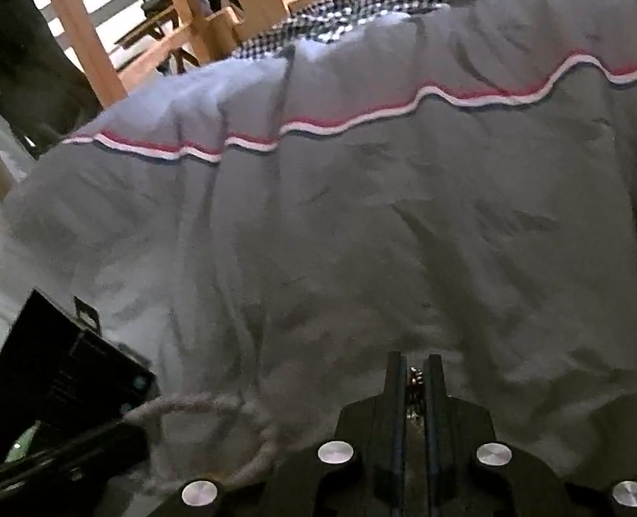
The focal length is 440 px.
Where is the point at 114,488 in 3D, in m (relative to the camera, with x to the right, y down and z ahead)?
(-0.143, 0.145, 0.237)

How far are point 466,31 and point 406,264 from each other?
249 millimetres

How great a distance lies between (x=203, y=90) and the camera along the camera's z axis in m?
0.492

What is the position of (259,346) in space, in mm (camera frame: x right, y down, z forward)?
(-32, 46, 229)

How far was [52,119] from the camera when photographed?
1.289m

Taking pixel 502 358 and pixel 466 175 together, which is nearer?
pixel 502 358

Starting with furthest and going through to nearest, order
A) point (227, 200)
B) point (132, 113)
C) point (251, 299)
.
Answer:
point (132, 113)
point (227, 200)
point (251, 299)

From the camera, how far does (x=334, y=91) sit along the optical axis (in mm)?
366

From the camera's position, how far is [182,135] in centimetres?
43.3

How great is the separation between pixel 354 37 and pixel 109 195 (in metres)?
0.306

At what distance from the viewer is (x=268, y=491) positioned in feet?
0.221

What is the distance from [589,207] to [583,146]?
0.041 meters

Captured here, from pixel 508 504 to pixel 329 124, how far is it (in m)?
0.307

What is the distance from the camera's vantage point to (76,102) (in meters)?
1.256

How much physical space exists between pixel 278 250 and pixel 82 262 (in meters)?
0.222

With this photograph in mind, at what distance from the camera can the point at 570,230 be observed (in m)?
0.174

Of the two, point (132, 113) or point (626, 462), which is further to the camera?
point (132, 113)

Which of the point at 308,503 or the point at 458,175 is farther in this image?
the point at 458,175

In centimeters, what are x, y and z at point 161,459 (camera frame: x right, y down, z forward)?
(-10.0, 11.7, 23.2)

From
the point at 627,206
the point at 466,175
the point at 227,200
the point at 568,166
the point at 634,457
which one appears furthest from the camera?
the point at 227,200

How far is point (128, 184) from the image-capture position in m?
0.402

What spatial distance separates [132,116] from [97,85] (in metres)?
0.295

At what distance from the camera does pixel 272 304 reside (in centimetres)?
24.1
